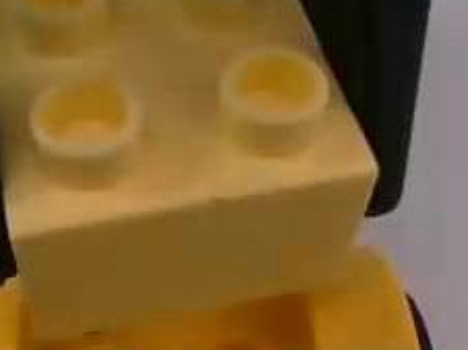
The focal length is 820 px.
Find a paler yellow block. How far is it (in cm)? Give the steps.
Position in the image: (189, 166)
Opposite edges: (1, 154), (345, 102)
Apparent size = sqrt((345 - 1)^2 + (154 - 102)^2) = 348 px
Real size: about 3.0 cm
Distance = focal length * real size / apparent size = 820 * 3.0 / 348 = 7.1 cm
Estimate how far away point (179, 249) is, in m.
0.072
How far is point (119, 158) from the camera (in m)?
0.066
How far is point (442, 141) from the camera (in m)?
0.145
